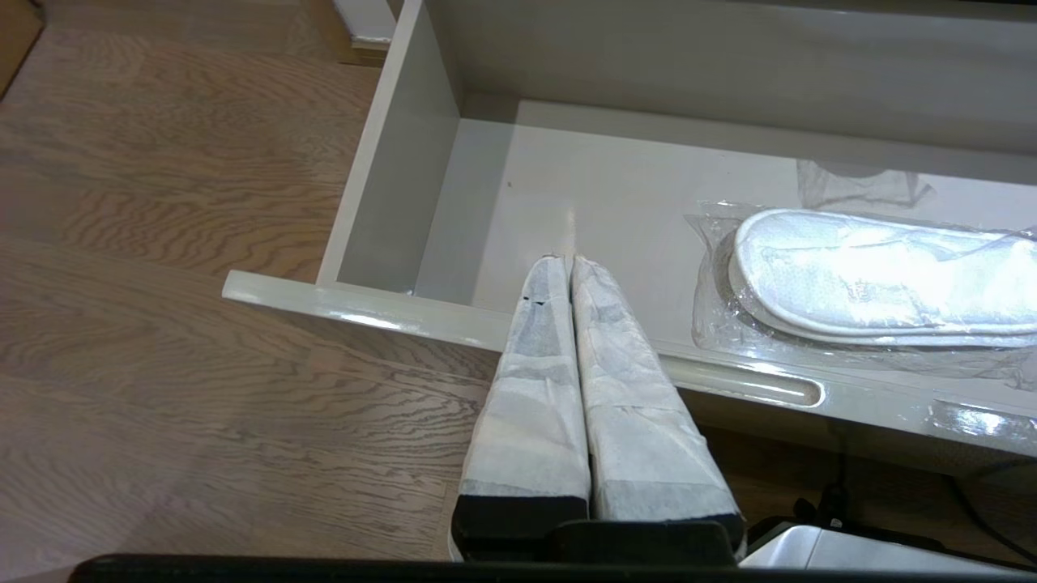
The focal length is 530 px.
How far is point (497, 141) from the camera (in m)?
0.57
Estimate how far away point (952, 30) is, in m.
0.38
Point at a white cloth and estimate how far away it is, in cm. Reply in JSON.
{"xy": [851, 280], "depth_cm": 45.4}
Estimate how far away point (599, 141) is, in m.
0.56
